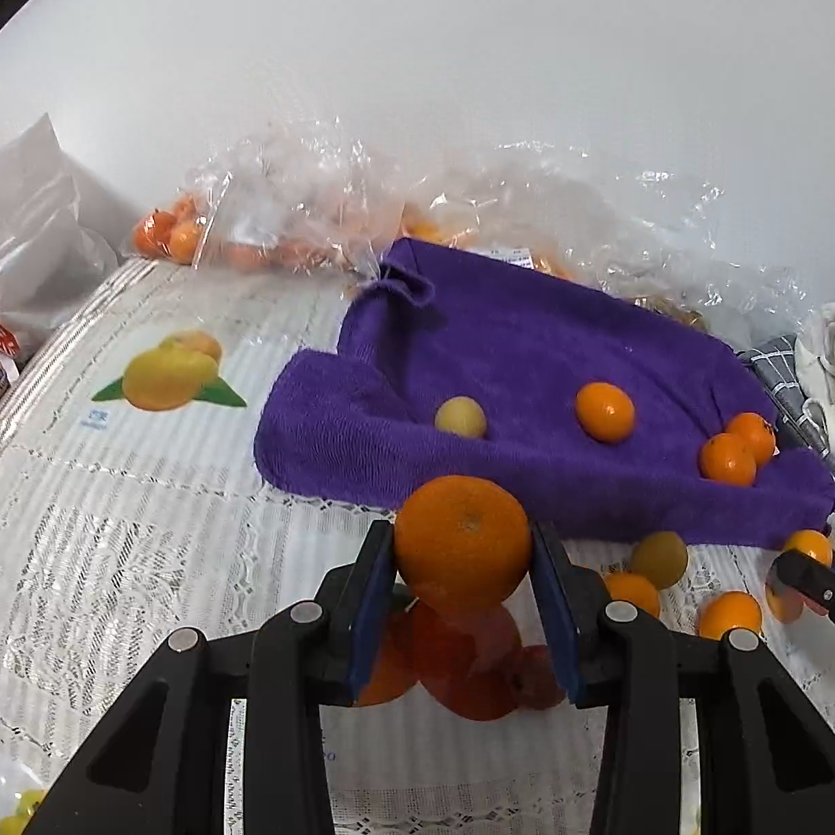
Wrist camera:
- the large orange at pixel (462, 544) aperture needed (centimeters): 3
- camera depth of the purple terry towel (centimeters): 28
- depth at the large orange at pixel (462, 544) (centimeters): 10
